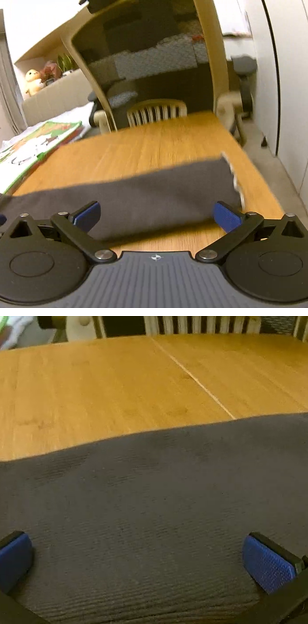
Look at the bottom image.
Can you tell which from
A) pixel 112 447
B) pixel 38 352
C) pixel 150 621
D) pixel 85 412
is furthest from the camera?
pixel 38 352

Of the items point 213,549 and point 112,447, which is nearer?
point 213,549

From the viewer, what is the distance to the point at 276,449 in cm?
21.8

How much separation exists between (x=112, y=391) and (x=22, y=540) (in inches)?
7.99

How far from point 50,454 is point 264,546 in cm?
12.8

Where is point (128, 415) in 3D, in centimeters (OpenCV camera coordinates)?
(-2.1, -4.5, 27.0)

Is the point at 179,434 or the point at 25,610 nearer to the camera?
the point at 25,610

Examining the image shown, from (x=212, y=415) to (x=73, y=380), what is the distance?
0.14 metres

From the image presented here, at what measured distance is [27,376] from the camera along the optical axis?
0.32 metres

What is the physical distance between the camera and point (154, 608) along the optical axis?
0.13m

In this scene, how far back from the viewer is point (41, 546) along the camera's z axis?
0.14m

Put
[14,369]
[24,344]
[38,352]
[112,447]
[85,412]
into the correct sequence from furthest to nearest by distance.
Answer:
1. [24,344]
2. [38,352]
3. [14,369]
4. [85,412]
5. [112,447]

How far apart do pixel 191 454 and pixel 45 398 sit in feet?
0.52

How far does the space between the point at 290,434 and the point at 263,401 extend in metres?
0.09

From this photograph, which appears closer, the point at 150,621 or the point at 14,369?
the point at 150,621

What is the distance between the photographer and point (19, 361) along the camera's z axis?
35.8 cm

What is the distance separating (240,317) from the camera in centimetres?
49.4

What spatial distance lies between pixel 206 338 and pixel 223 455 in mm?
309

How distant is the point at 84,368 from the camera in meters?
0.34

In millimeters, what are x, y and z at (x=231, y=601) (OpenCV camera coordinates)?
(33, 56, 131)

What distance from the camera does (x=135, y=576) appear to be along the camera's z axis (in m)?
0.14

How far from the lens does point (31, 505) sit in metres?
0.16

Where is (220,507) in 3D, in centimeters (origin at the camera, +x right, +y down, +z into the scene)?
(3.5, 2.0, 17.3)
